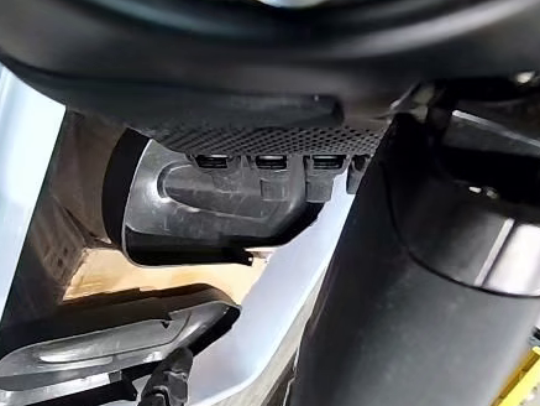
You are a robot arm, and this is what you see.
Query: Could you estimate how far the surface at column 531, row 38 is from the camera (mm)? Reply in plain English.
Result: That's 43 mm.
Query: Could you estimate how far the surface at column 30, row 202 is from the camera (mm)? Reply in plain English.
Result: That's 224 mm.
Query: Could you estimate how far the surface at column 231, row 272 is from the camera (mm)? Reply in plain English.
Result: That's 488 mm.
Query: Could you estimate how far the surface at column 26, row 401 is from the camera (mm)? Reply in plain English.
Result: That's 378 mm.
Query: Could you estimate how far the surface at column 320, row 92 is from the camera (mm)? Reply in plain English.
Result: That's 54 mm.
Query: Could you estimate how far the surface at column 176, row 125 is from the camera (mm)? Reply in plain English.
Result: That's 70 mm.
